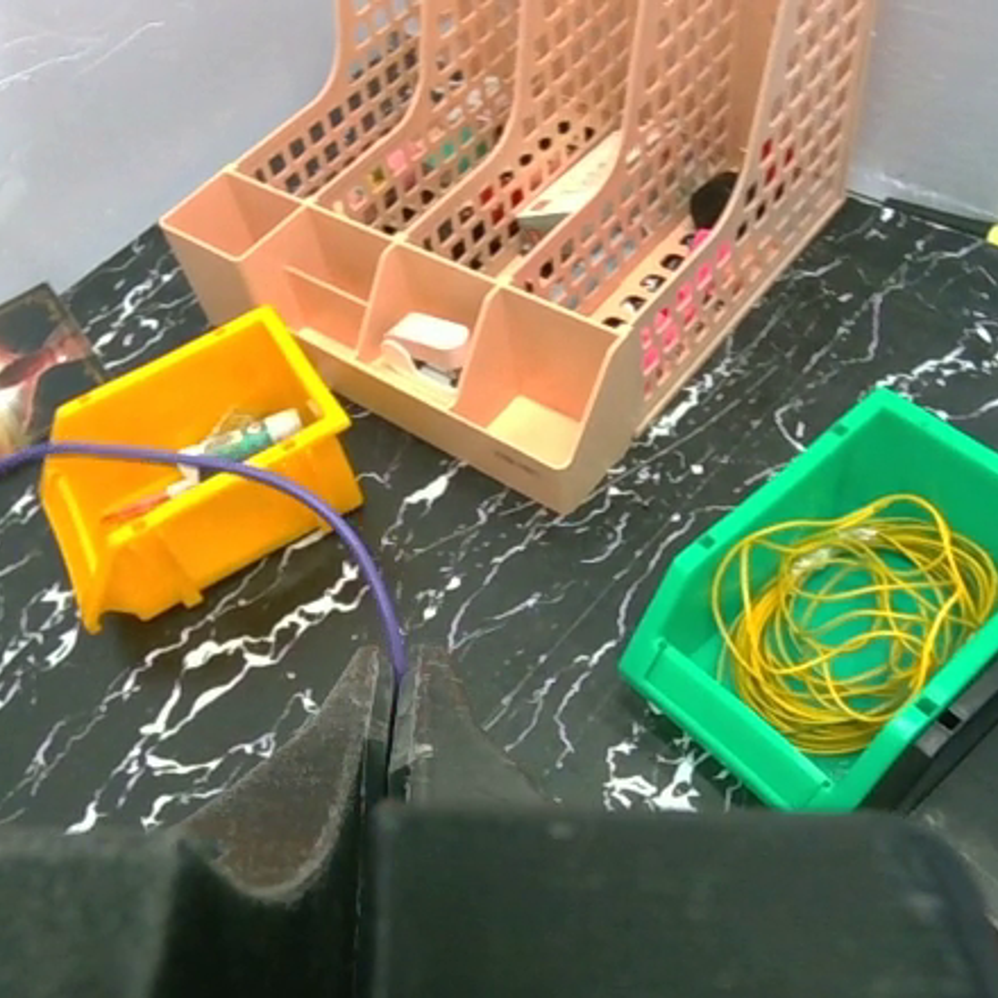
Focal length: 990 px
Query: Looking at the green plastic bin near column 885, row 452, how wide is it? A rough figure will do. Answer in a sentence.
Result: The width of the green plastic bin near column 885, row 452 is 12 cm.
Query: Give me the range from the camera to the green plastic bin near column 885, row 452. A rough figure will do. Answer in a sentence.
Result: The depth at the green plastic bin near column 885, row 452 is 47 cm.
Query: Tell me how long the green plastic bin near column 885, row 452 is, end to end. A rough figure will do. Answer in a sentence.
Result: At its longest, the green plastic bin near column 885, row 452 measures roughly 18 cm.
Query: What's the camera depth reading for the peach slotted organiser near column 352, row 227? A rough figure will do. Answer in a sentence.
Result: The camera sees the peach slotted organiser near column 352, row 227 at a depth of 60 cm.
